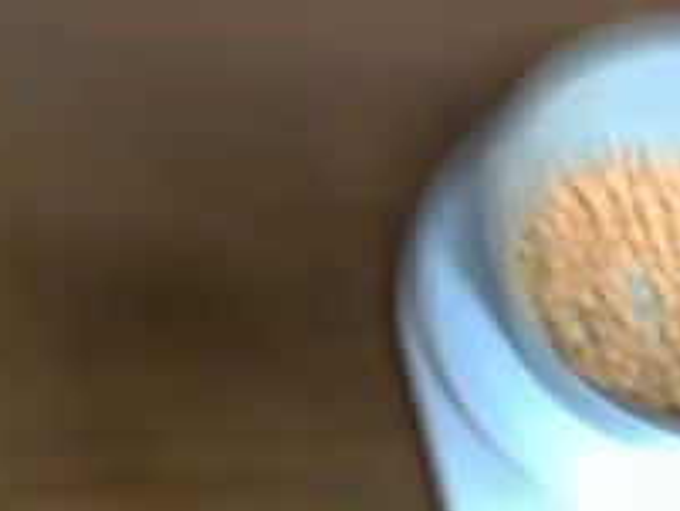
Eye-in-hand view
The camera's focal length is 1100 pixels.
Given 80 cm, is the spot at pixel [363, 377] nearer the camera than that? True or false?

True

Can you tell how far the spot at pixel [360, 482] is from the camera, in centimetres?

33.8 cm

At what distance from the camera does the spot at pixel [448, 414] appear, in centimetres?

32.4 cm

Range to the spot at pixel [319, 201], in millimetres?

382 mm

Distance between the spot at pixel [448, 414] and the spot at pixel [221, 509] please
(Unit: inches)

3.0 in

